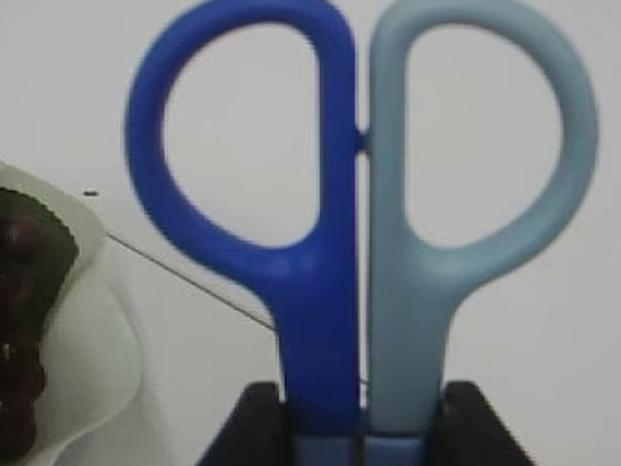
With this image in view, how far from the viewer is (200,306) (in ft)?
1.268

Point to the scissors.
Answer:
(361, 180)

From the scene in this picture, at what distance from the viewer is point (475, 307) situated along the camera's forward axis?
15.10 inches

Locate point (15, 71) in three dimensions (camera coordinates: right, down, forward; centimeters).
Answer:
(-16.2, -8.9, 51.1)

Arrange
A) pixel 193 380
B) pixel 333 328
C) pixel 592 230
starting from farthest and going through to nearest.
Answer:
pixel 592 230
pixel 193 380
pixel 333 328

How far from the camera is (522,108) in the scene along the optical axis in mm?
485

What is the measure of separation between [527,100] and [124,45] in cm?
23.2

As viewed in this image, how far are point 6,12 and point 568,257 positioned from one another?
0.364 m

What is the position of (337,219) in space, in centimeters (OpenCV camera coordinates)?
(0.3, -0.2, 10.3)

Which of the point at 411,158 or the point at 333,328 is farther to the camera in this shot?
the point at 411,158

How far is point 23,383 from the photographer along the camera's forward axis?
31.4 cm

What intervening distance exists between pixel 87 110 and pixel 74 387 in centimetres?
20.6

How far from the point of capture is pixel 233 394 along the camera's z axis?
353 mm

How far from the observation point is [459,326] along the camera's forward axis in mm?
376

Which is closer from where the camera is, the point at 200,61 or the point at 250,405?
the point at 250,405

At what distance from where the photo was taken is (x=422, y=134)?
47.0 centimetres

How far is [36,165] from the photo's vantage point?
0.453m

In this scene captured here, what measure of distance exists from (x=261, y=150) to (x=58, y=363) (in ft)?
0.565
